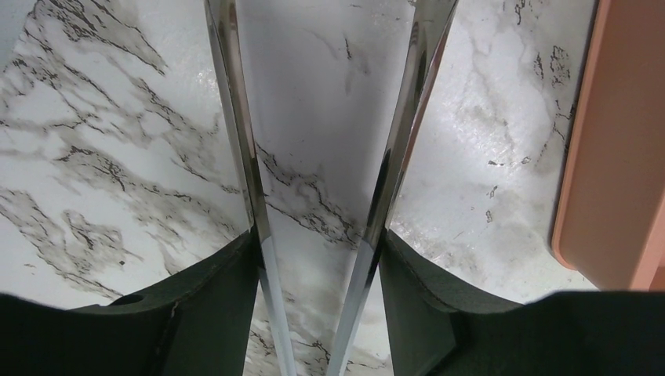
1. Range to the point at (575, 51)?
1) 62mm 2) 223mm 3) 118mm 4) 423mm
3) 118mm
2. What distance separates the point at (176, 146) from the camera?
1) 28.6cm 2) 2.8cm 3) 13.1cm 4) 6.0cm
3) 13.1cm
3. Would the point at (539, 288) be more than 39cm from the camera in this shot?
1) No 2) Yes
1) No
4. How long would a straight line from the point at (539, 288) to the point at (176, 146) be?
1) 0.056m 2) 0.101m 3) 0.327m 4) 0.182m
4) 0.182m
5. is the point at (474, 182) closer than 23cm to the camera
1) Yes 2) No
1) Yes
